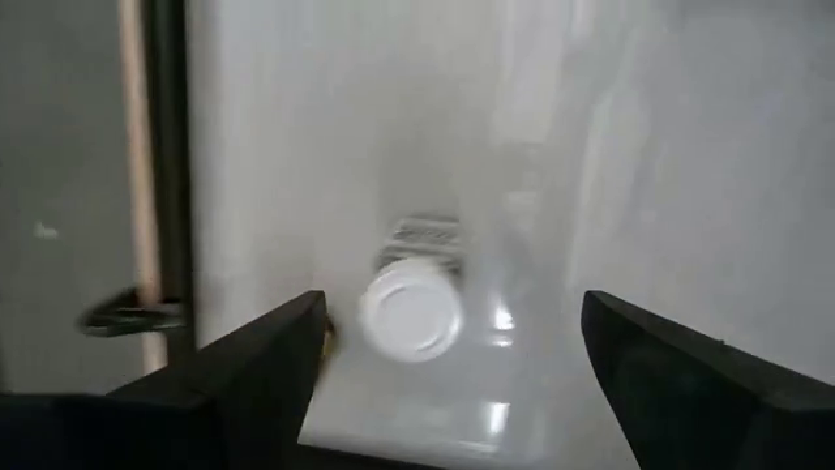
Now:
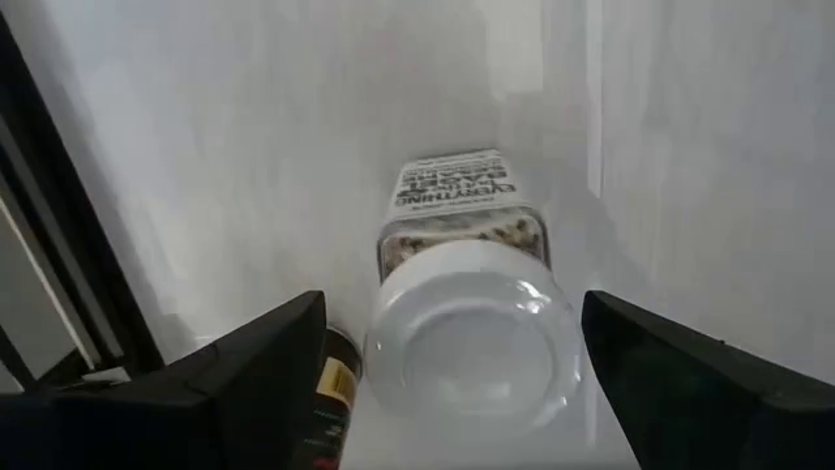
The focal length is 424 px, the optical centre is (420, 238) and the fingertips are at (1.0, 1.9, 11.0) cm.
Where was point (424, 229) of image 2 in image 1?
[404, 253]
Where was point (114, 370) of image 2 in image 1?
[171, 305]
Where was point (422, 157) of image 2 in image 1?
[413, 216]
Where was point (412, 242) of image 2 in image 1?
[395, 258]
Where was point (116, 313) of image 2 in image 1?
[187, 267]
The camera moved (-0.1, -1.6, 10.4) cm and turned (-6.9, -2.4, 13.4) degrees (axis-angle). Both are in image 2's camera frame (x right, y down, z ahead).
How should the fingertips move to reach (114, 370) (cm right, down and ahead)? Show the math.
Match in image 1: (171, 305)
Lens distortion: small
Corrected for the turn = (171, 305) rotated by (6.9, 2.4, -13.4) degrees = (214, 304)
Disparity in x = 214 - 114 = 100 px
Pixels from centre = 214 - 420 = -206 px
Depth = (focal length * move right - pixels from centre * move ahead) / disparity = (424 * (-0.1) - (-206) * 10.4) / 100 = (-42.4 - (-2142.4)) / 100 = 2100 / 100 = 21.0 cm
Right of the camera ~ -15.4 cm
Down from the camera ~ 6.6 cm
From the fingertips = (right, down, depth) - fingertips = (-15.4, 6.6, 21.0) - (1.0, 1.9, 11.0) = (-16.4, 4.7, 10.0) cm
Between the fingers? no
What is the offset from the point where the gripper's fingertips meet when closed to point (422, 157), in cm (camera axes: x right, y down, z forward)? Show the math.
Match in image 1: (413, 216)
Lens distortion: small
Corrected for the turn = (413, 216) rotated by (6.9, 2.4, -13.4) degrees = (420, 165)
Disparity in y = 165 - 157 = 8 px, too small to triangulate
Depth by eye ~ 17.8 cm
Right of the camera = (x - centre x) * depth / focal length = (422 - 420) * 17.8 / 424 = 0.1 cm
Down from the camera = (y - centre y) * depth / focal length = (157 - 238) * 17.8 / 424 = -3.4 cm
From the fingertips = (right, down, depth) - fingertips = (0.1, -3.4, 17.8) - (1.0, 1.9, 11.0) = (-0.9, -5.3, 6.8) cm
Between the fingers? no
